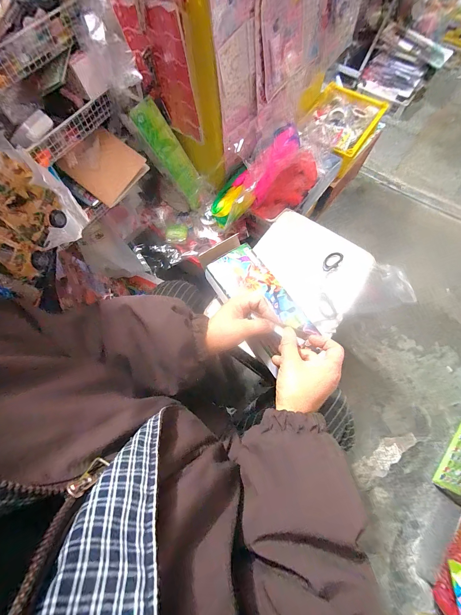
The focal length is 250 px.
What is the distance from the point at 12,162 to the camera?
14.42 inches

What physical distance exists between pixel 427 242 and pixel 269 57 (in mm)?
919

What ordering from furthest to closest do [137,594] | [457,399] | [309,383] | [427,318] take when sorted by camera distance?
[427,318] > [457,399] > [309,383] > [137,594]

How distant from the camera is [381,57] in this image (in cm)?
123.2

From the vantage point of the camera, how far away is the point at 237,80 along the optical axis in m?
0.495

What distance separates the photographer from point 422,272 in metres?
0.998

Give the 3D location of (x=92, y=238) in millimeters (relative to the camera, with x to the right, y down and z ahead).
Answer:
(-367, -183, 674)

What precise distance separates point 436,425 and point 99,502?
1054 millimetres

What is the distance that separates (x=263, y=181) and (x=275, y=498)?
0.634 metres

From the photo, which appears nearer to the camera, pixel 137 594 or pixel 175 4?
pixel 137 594

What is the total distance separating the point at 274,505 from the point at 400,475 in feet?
2.666

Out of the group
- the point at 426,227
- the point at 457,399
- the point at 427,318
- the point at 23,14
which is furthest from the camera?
the point at 426,227

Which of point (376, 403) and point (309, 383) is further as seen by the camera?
point (376, 403)

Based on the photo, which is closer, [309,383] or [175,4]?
[309,383]

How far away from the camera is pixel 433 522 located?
73.2 centimetres

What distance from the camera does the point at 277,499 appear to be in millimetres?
240

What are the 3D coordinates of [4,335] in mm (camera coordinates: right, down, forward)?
(-227, 28, 254)

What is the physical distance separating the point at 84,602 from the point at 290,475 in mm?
190

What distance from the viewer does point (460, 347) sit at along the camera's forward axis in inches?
36.40

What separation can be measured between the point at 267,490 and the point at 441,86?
2019mm

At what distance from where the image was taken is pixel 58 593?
106 mm

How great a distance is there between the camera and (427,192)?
109.6 centimetres

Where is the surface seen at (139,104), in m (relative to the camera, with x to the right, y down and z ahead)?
(-0.195, -0.434, 0.540)
